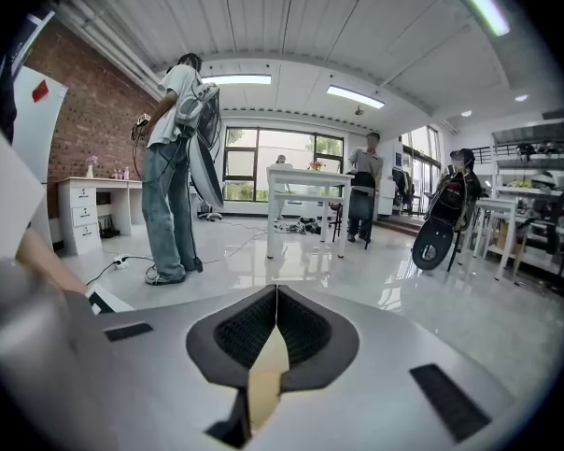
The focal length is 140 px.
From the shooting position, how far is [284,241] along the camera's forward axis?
1.780 metres

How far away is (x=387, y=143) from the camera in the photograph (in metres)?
3.583

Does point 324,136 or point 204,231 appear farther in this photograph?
point 324,136

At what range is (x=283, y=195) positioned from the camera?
123.0cm

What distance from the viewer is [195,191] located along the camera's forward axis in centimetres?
299.2

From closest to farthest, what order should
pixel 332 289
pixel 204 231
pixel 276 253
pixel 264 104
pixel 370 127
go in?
pixel 332 289
pixel 276 253
pixel 204 231
pixel 264 104
pixel 370 127

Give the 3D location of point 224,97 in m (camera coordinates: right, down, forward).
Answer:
(-1.329, -2.974, 2.422)

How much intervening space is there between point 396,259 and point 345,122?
12.989ft

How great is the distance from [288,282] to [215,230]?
1660 mm

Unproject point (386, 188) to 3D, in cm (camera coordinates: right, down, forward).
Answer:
(295.6, -102.7, 341.3)

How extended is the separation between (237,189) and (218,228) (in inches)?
76.77

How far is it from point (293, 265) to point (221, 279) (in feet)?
1.843

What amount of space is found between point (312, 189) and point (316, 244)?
80.21 inches

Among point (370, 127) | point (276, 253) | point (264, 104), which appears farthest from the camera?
point (370, 127)

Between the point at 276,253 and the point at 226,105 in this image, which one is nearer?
the point at 276,253

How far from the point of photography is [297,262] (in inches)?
46.73

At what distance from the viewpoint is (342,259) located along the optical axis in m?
1.297

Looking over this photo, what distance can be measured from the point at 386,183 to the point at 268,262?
4064 millimetres

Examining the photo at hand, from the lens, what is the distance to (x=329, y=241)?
1876mm

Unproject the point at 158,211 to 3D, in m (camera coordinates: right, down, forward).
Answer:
(-0.692, -0.071, 0.634)

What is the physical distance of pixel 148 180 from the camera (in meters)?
0.588

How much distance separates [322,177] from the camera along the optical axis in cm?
116.3

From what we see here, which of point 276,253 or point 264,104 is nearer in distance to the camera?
point 276,253
